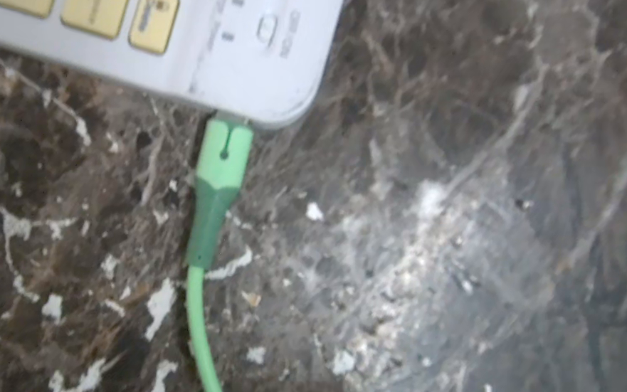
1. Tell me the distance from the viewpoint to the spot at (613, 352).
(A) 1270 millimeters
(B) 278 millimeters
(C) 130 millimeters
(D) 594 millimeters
C
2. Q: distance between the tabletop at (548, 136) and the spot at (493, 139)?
13 millimeters
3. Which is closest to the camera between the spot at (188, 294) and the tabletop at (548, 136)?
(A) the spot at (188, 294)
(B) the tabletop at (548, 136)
A
